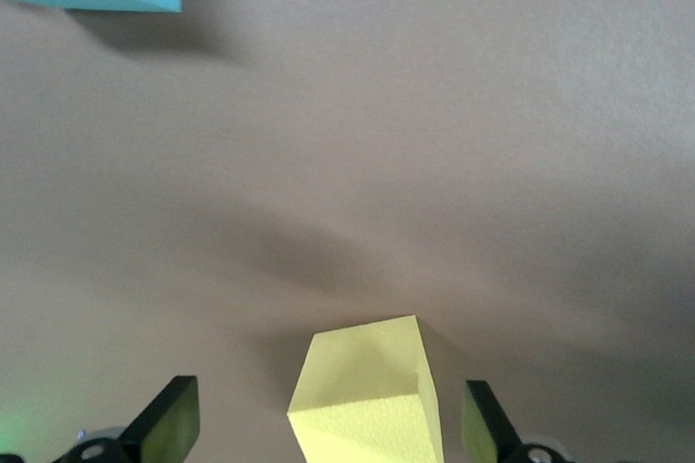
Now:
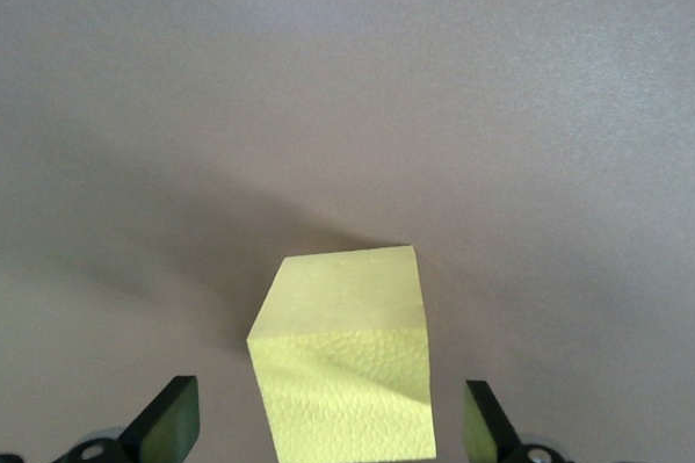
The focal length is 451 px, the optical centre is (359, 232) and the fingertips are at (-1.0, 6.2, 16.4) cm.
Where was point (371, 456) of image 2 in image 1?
out of view
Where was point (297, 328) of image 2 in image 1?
[323, 401]
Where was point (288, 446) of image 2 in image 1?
out of view
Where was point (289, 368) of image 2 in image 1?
[320, 433]
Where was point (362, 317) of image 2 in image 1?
[371, 389]
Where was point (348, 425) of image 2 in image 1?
out of view
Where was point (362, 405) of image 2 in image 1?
[381, 457]
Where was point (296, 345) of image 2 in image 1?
[323, 416]
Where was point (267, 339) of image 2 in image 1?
[301, 412]
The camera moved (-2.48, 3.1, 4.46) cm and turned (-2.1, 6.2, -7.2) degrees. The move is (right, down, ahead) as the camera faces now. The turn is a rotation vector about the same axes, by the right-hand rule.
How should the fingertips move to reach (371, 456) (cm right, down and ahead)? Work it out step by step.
Same point in image 1: out of view, so can't triangulate
Estimated depth ≈ 16.4 cm
Right of the camera = (x - centre x) · depth / focal length = (371 - 359) · 16.4 / 451 = 0.4 cm
Down from the camera = (y - centre y) · depth / focal length = (456 - 232) · 16.4 / 451 = 8.1 cm
Offset = (right, down, depth) - fingertips = (0.4, 8.1, 16.4) - (-1.0, 6.2, 16.4) = (1.4, 1.9, 0.0) cm
Is that point where the fingertips would close? no
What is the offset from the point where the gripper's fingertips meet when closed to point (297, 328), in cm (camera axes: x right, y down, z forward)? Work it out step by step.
Same point in image 1: (323, 401)
Lens distortion: small
With the camera's turn undone = (323, 401) rotated by (2.1, -6.2, 7.2) degrees = (254, 376)
Disparity in y = 376 - 328 = 48 px
Pixels from centre = 376 - 232 = 144 px
Depth = (focal length · move down - pixels from centre · move ahead) / disparity = (451 · 3.1 - 144 · 4.46) / 48 = (1398.1 - 642.24) / 48 = 755.86 / 48 = 15.7 cm
Right of the camera = (x - centre x) · depth / focal length = (297 - 359) · 15.7 / 451 = -2.2 cm
Down from the camera = (y - centre y) · depth / focal length = (328 - 232) · 15.7 / 451 = 3.3 cm
Offset = (right, down, depth) - fingertips = (-2.2, 3.3, 15.7) - (-1.0, 6.2, 16.4) = (-1.2, -2.9, -0.7) cm
Is that point where the fingertips would close? no
